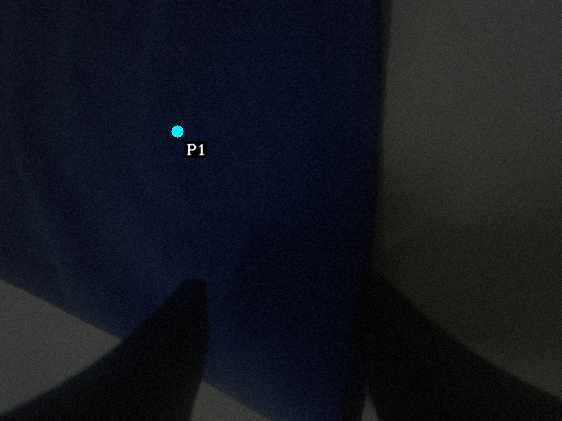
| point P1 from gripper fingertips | 2.5 inches |
